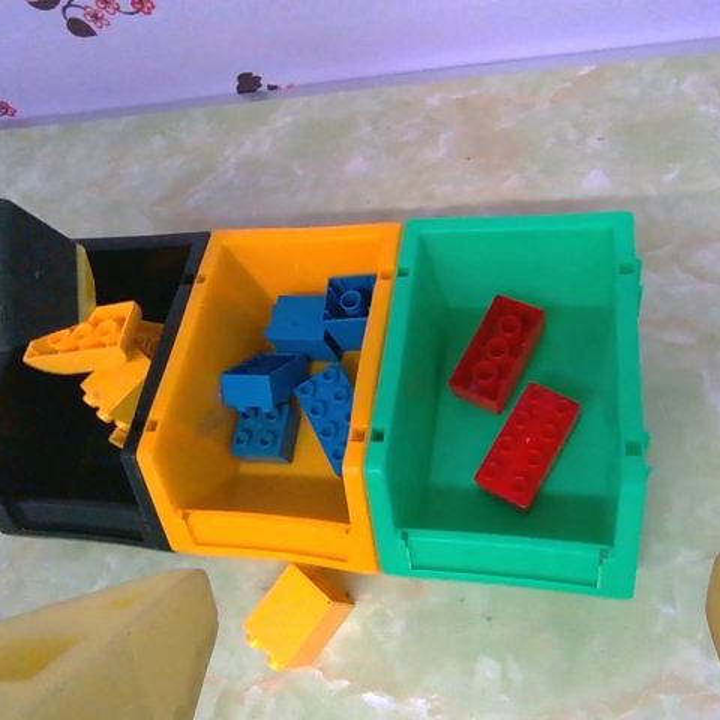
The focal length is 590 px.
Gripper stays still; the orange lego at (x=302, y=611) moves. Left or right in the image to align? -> right
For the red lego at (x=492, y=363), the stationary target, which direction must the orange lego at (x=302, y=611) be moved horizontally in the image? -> right
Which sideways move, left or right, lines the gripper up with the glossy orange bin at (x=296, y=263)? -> left
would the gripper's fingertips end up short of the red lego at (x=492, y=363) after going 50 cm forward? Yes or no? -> no
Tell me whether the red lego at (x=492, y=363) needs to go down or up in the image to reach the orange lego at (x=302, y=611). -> down
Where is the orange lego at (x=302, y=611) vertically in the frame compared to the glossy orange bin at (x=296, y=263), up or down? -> down
